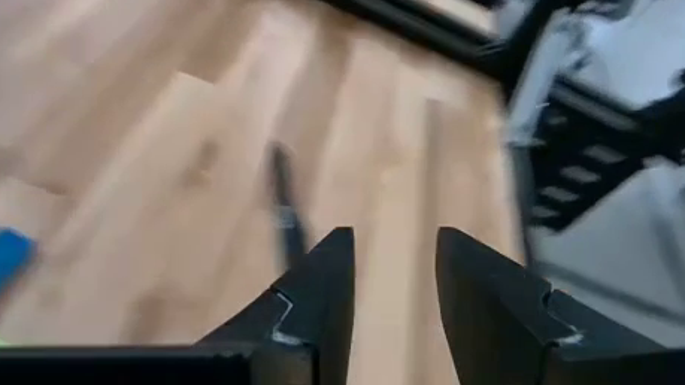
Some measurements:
Q1. Q: distance between the spot at pixel (558, 329) and the spot at pixel (406, 32)? (in inches) Digits only.
A1. 21

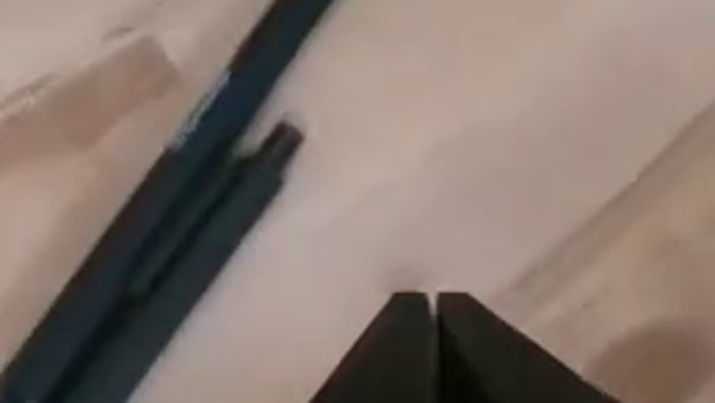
Q2. Q: distance between the spot at pixel (363, 45) and the spot at pixel (478, 100)? (in inches) Digits only.
A2. 1

